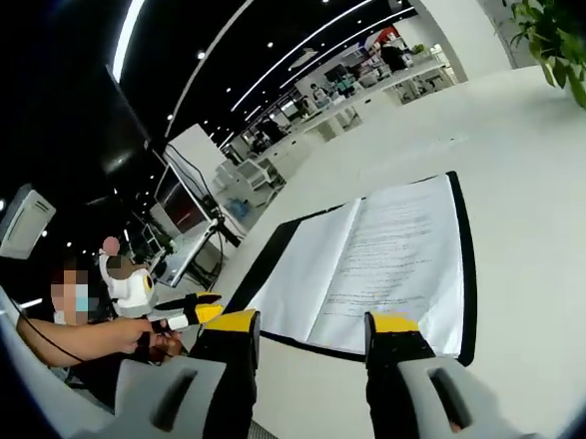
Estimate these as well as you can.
* **pixel (175, 276) z distance from camera (metres):** 0.534
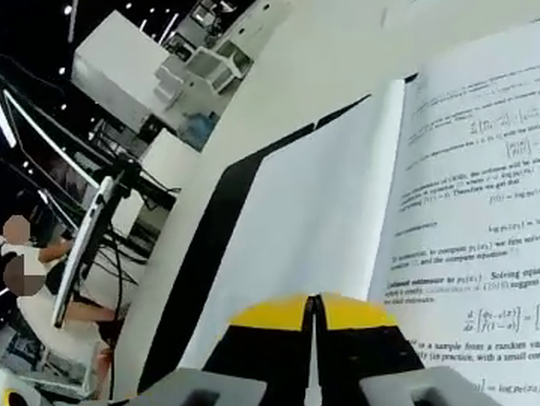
* **pixel (509, 96) z distance from camera (metres):** 0.115
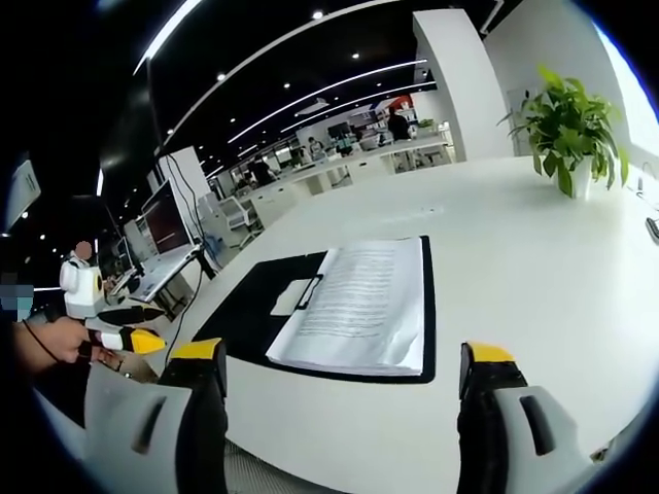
* **pixel (235, 138) z distance from camera (metres):** 4.722
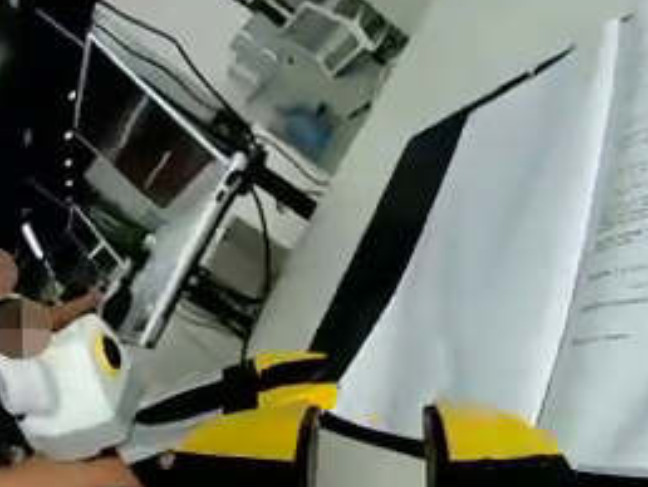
* **pixel (488, 337) z distance from camera (metres):** 0.276
